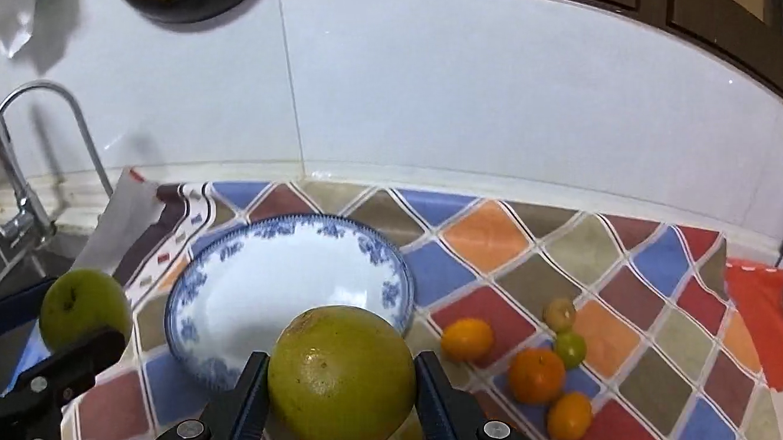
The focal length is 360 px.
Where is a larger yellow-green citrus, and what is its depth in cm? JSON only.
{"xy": [342, 379], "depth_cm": 9.3}
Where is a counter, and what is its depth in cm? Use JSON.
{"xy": [515, 234], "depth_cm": 33.4}
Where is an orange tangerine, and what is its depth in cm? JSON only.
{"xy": [536, 376], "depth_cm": 20.8}
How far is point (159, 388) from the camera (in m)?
0.253
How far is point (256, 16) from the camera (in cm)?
29.0
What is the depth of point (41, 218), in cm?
47.3
